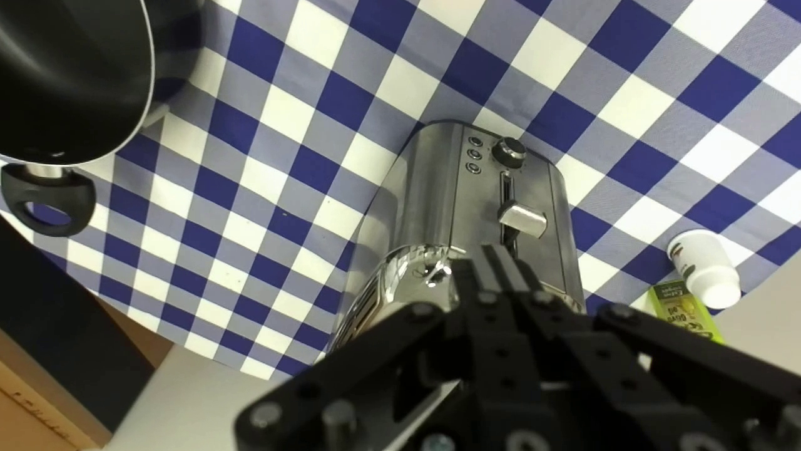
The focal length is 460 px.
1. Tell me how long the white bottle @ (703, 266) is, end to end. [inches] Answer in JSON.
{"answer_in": 3.0}
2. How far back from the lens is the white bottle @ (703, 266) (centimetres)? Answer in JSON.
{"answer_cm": 41.1}
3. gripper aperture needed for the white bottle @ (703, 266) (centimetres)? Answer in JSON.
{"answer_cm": 4.3}
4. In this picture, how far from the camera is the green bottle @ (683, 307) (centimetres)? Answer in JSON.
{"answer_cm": 45.2}
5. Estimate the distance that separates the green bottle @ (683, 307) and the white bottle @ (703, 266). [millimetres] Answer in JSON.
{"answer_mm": 61}
